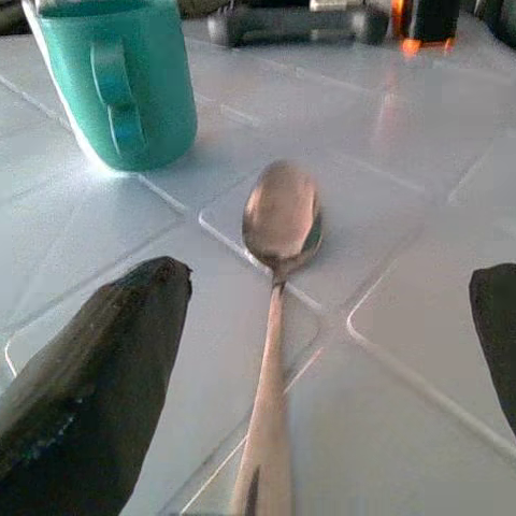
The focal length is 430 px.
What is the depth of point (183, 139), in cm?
27.2
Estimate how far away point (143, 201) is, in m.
0.25
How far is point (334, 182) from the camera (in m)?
0.26
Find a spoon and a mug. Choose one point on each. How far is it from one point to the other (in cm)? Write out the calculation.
Spoon: pixel (281, 223), depth ~ 20.7 cm
Mug: pixel (113, 53), depth ~ 21.5 cm
Difference in the image plane ~ 11.9 cm
Depth difference = 21.5 - 20.7 = 0.8 cm
Straight-line distance = sqrt(difference in the image plane**2 + depth difference**2) = sqrt(11.9**2 + 0.8**2) = 11.9 cm
